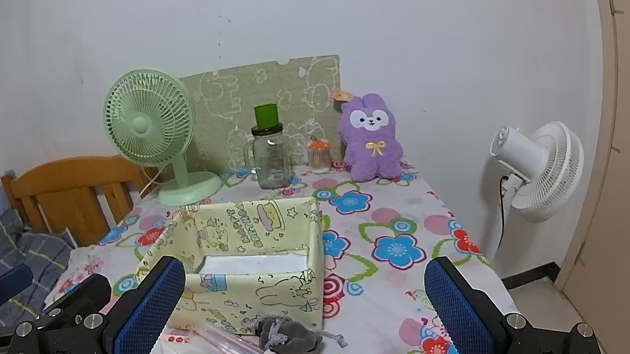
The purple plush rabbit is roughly 118 mm across.
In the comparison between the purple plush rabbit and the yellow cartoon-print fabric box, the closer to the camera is the yellow cartoon-print fabric box.
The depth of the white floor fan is 547 mm.
